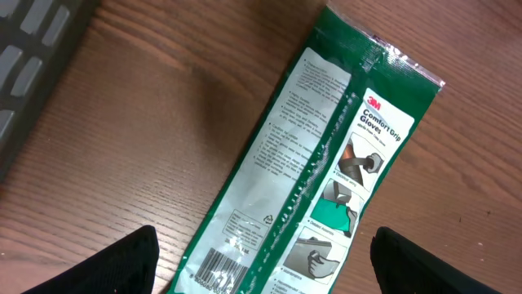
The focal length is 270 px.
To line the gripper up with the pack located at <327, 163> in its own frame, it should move 5.7 cm right and 4.3 cm down.
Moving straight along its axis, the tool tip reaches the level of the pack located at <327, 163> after 13.3 cm.
